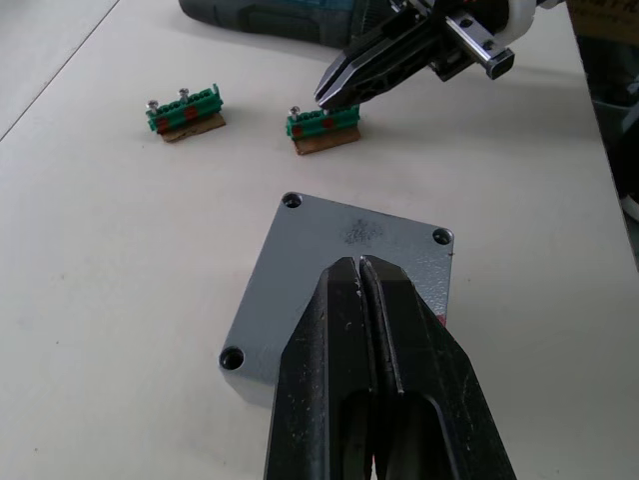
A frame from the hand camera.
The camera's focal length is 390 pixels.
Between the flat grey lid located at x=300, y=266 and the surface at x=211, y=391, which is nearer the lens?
The flat grey lid located at x=300, y=266, I think.
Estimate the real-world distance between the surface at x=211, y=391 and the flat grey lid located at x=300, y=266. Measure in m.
Looks like 0.074 m.
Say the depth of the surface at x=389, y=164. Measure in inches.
Approximately 9.7 in.
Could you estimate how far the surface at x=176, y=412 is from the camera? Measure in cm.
Around 16.8 cm.
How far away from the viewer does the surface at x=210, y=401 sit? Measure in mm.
Roughly 171 mm from the viewpoint.
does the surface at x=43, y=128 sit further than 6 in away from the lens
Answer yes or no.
Yes.
